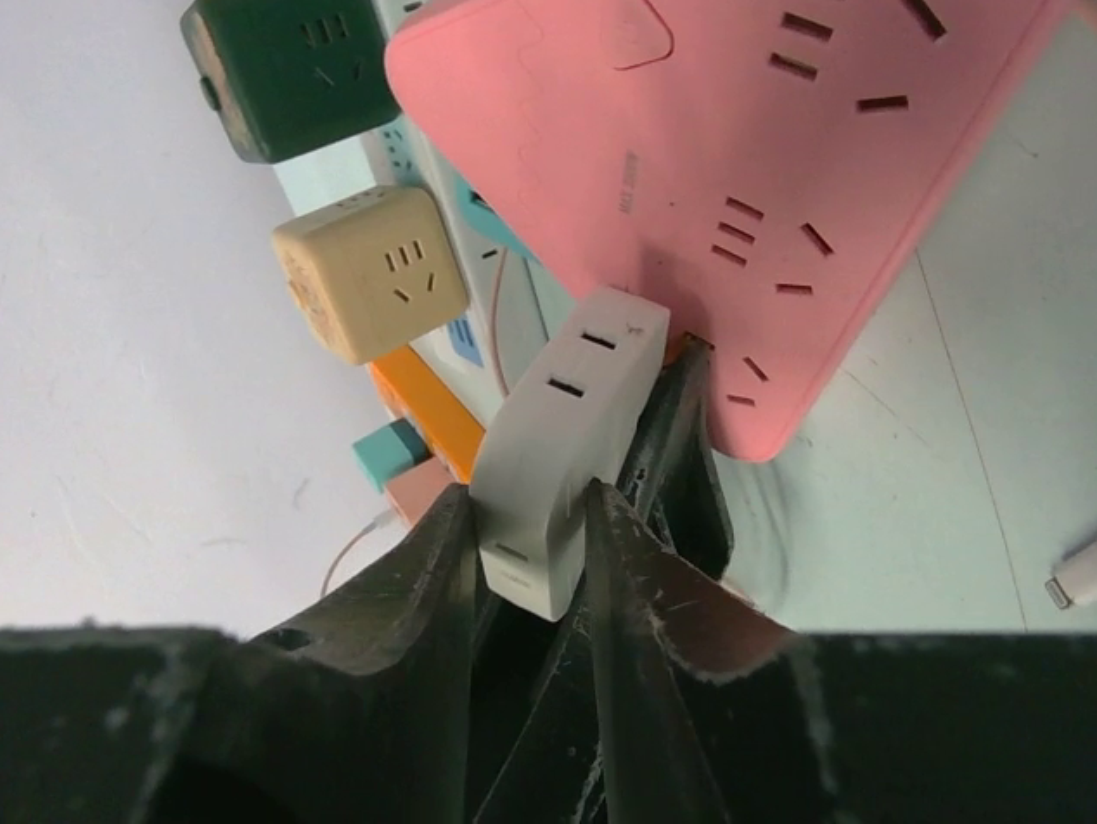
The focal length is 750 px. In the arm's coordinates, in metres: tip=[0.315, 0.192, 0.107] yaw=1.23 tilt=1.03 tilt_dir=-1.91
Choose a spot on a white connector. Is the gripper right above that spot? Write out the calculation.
White connector: at (558, 438)
Where the gripper would land: (652, 435)
Offset right in the image ≈ 0.007 m (measured parallel to the ground, though from here the point appears left of the landing spot)
Offset up in the image ≈ 0.024 m
Image right, in the arm's axes = (cos(yaw), sin(yaw)) = (cos(1.23), sin(1.23)) = (0.334, 0.942)
Image up, in the arm's axes = (-sin(yaw), cos(yaw)) = (-0.942, 0.334)
Move = offset right * image right + offset up * image up = 0.007 * (0.334, 0.942) + 0.024 * (-0.942, 0.334) = (-0.020, 0.015) m
New position = tip + move = (0.315, 0.192) + (-0.020, 0.015) = (0.295, 0.207) m
Length of the move = sqrt((-0.020)^2 + 0.015^2) = 0.025 m
Lined up (within 0.02 m)? 0.025 >= 0.02, so no
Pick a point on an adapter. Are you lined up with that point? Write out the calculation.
Adapter: at (369, 262)
Where the gripper would land: (652, 435)
Offset right in the image ≈ -0.156 m
Offset up in the image ≈ -0.059 m (measured parallel to the ground, though from here the point appears above the landing spot)
Image right, in the arm's axes = (cos(yaw), sin(yaw)) = (cos(1.23), sin(1.23)) = (0.334, 0.942)
Image up, in the arm's axes = (-sin(yaw), cos(yaw)) = (-0.942, 0.334)
Move = offset right * image right + offset up * image up = -0.156 * (0.334, 0.942) + (-0.059) * (-0.942, 0.334) = (0.003, -0.167) m
New position = tip + move = (0.315, 0.192) + (0.003, -0.167) = (0.318, 0.025) m
Length of the move = sqrt(0.003^2 + (-0.167)^2) = 0.167 m
Lined up (within 0.02 m)? 0.167 >= 0.02, so no
